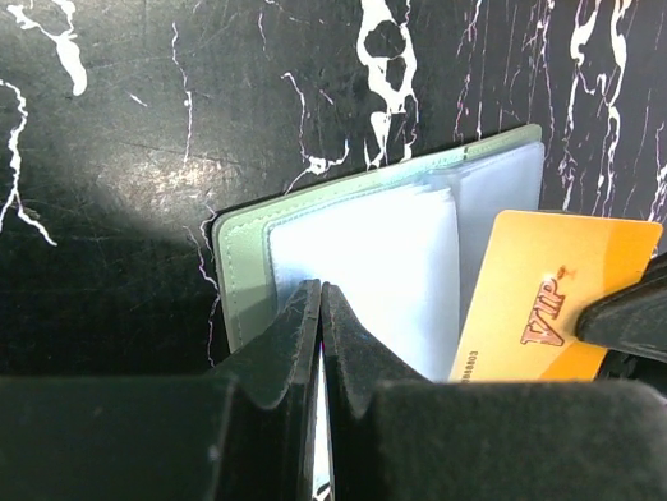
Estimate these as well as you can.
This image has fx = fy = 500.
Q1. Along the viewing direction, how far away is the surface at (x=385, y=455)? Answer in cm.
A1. 3.2

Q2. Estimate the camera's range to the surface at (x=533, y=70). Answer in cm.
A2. 20.6

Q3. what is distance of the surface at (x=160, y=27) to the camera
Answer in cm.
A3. 10.5

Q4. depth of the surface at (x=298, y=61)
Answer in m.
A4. 0.130

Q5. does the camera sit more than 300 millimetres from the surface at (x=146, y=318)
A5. No.

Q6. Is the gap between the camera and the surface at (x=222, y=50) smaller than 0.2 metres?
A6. Yes.

